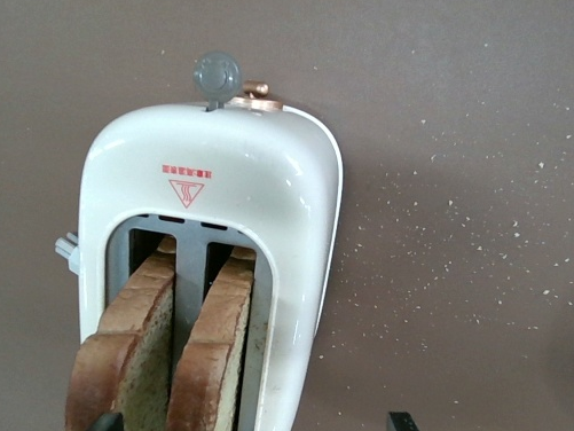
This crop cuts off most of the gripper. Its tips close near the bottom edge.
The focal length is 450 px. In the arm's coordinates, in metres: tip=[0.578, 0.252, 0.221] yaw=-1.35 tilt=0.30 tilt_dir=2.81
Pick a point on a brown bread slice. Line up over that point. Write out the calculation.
Brown bread slice: at (202, 409)
Where the gripper would land: (285, 333)
Offset right in the image ≈ -0.021 m
Offset up in the image ≈ 0.003 m
Image right, in the arm's axes = (cos(yaw), sin(yaw)) = (cos(-1.35), sin(-1.35)) = (0.219, -0.976)
Image up, in the arm's axes = (-sin(yaw), cos(yaw)) = (0.976, 0.219)
Move = offset right × image right + offset up × image up = -0.021 × (0.219, -0.976) + 0.003 × (0.976, 0.219) = (-0.002, 0.021) m
New position = tip + move = (0.578, 0.252) + (-0.002, 0.021) = (0.576, 0.273) m
Length of the move = √((-0.002)² + 0.021²) = 0.021 m
Lined up to begin with (within 0.02 m)? 0.021 ≥ 0.02, so no
